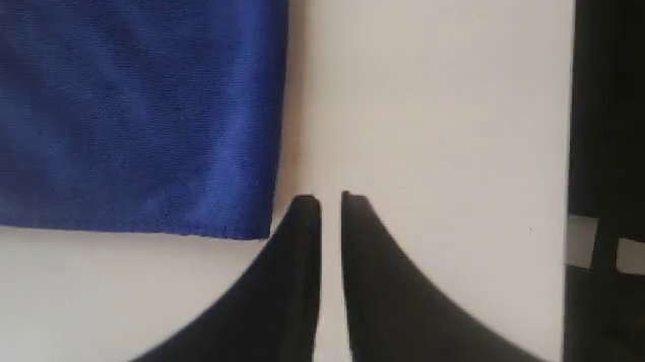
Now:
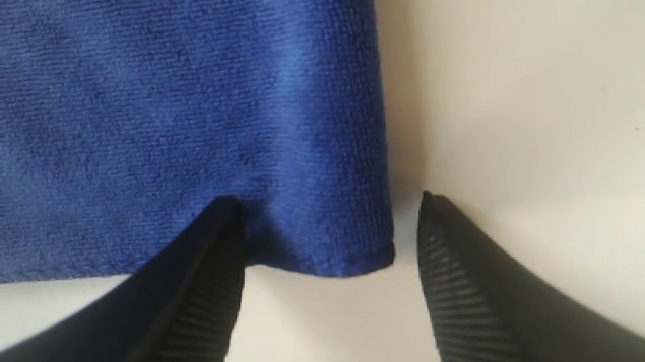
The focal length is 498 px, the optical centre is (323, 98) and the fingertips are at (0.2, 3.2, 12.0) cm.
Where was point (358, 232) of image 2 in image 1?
[255, 216]
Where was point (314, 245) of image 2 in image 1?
[229, 221]
